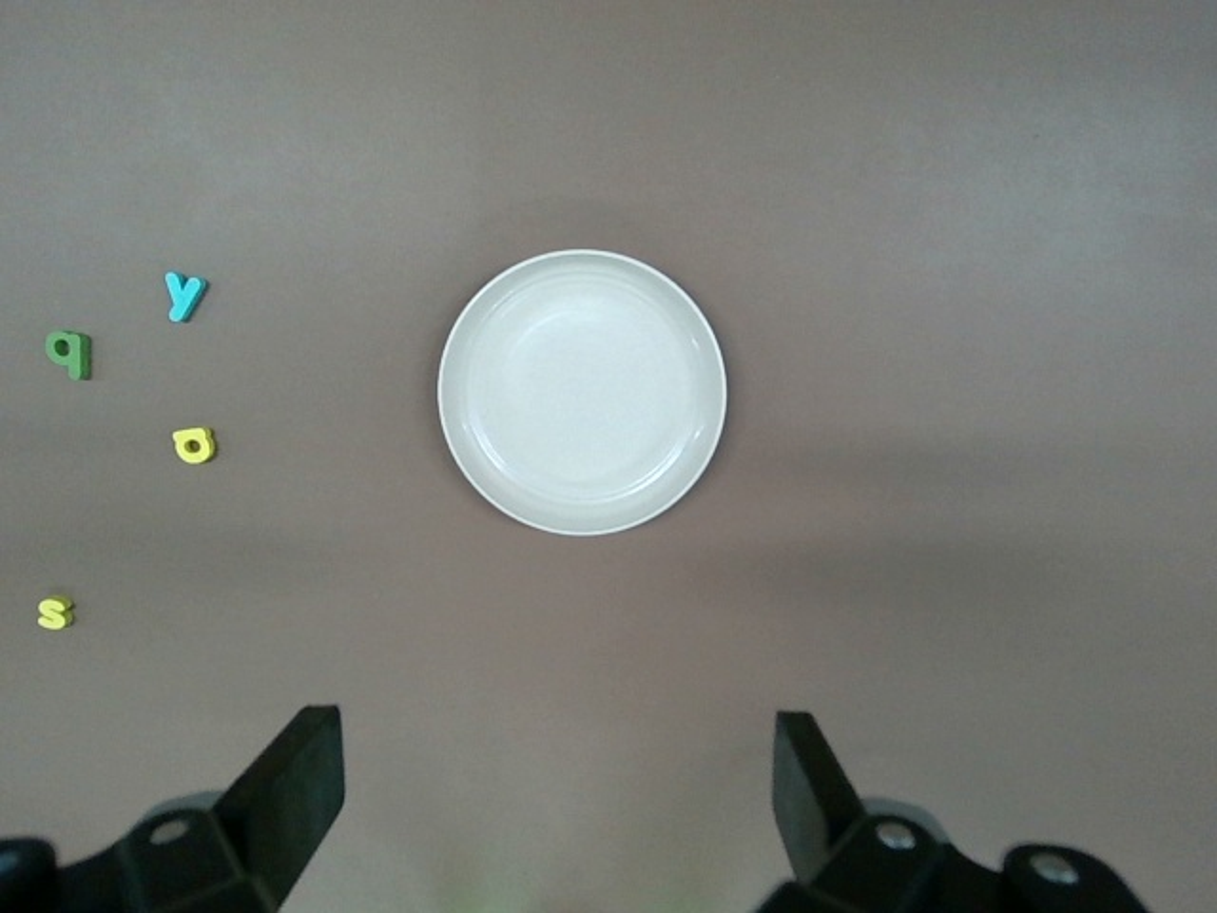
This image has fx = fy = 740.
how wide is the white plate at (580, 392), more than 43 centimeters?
no
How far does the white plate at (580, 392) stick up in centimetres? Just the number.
1.8
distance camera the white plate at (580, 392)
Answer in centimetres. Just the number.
52.6
